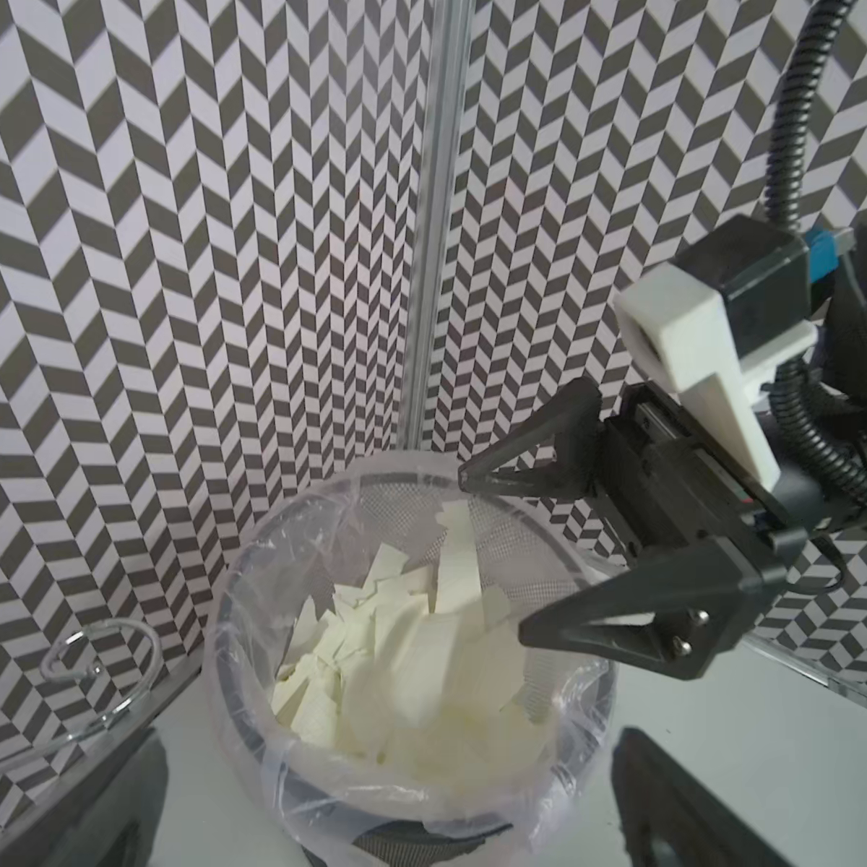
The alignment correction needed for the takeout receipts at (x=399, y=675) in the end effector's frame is 2.3cm right and 20.4cm down.
